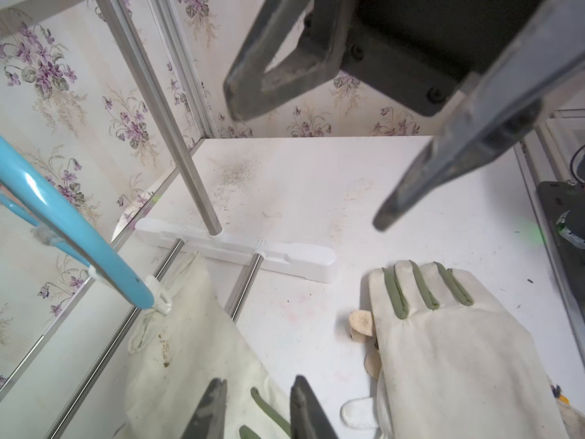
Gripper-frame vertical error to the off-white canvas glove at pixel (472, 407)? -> You'd move 15.8 centimeters down.
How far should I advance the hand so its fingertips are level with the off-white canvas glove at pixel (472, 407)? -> That'd be 9.4 centimeters.
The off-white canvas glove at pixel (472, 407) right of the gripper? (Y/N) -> Y
